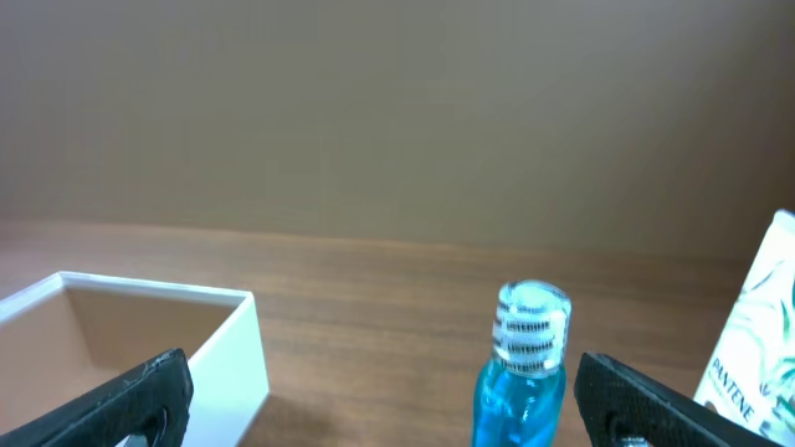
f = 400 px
Input: If the gripper were to line up with the mouthwash bottle @ x=519, y=389, would it shift left or right?
Output: right
Input: Which direction along the image's vertical axis must the gripper shift to point at the mouthwash bottle @ x=519, y=389?
Output: down
Input: In the direction the gripper is pointing, how far off is the mouthwash bottle @ x=519, y=389? Report lengths in centimetres. Just the number.
Output: 5.4
